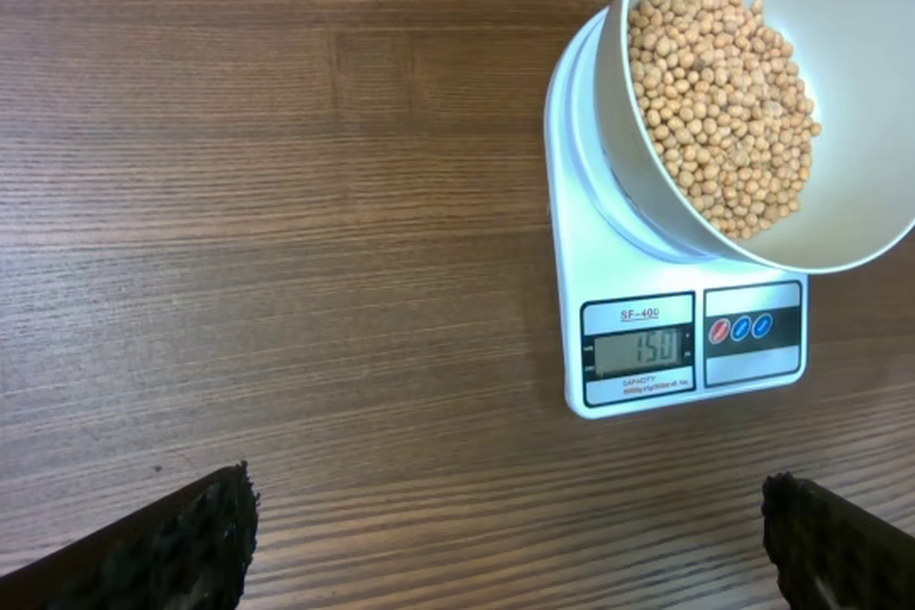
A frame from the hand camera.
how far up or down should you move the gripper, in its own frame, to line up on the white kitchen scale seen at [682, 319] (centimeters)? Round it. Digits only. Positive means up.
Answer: -6
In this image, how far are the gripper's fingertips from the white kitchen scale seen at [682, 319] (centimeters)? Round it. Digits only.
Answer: 22
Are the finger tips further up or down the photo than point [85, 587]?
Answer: up
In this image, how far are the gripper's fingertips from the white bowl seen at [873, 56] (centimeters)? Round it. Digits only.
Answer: 29
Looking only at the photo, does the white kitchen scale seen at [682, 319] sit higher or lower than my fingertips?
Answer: higher
